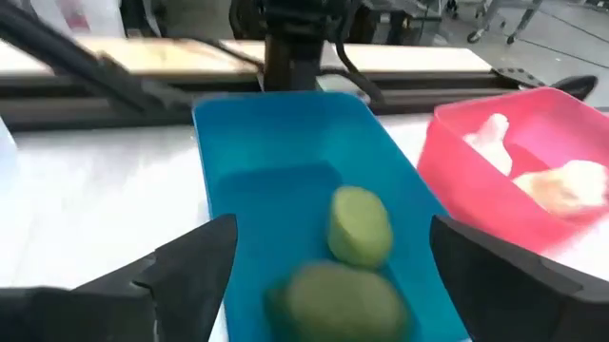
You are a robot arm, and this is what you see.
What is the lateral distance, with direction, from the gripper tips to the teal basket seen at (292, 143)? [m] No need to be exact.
Roughly 0.02 m left for the teal basket seen at (292, 143).
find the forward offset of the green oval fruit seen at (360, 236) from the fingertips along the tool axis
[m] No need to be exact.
Around 0.05 m forward.
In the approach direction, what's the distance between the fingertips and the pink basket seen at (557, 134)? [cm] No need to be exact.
22 cm from the fingertips.
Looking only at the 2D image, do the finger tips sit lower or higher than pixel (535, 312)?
The finger tips are higher in the 2D image.
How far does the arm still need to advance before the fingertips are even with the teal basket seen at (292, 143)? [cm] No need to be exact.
Roughly 15 cm.
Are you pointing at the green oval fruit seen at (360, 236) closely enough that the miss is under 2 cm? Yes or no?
No
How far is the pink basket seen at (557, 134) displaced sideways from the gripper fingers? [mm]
For the pink basket seen at (557, 134): 250 mm right.
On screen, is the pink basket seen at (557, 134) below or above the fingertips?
In the camera image, the pink basket seen at (557, 134) is above the fingertips.
